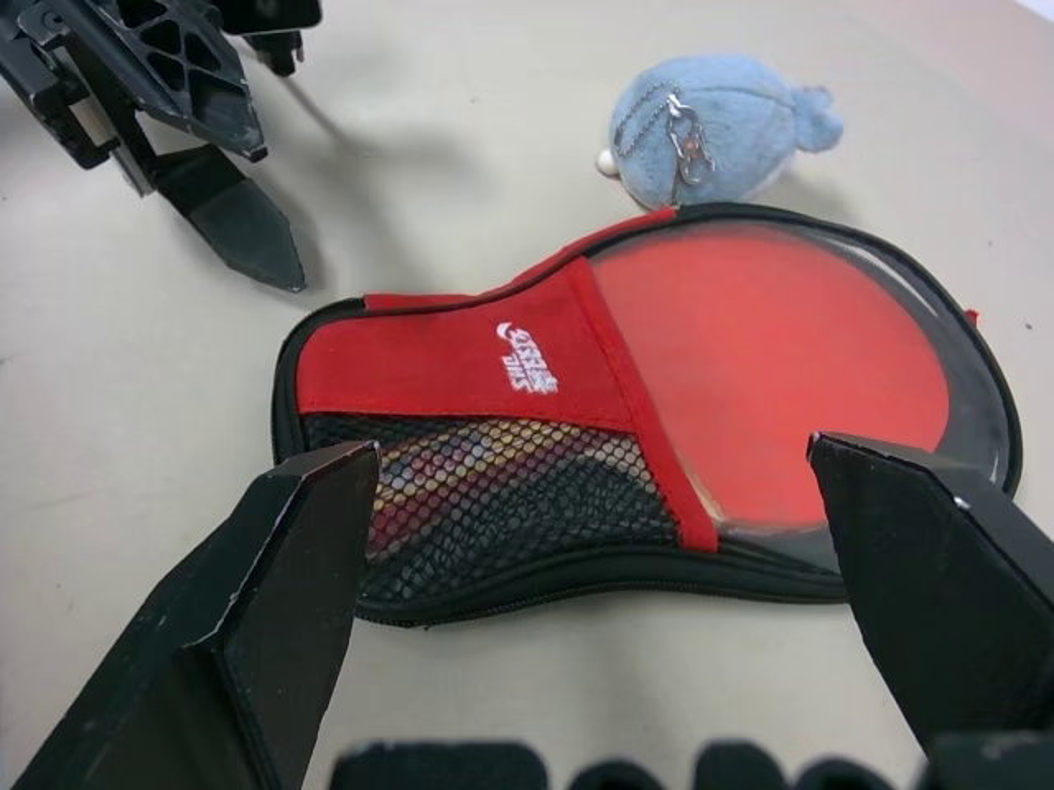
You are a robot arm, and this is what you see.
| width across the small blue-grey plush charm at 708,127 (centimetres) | 5.6 |
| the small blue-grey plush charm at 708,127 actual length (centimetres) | 8.7 |
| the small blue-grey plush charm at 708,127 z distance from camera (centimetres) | 24.8 |
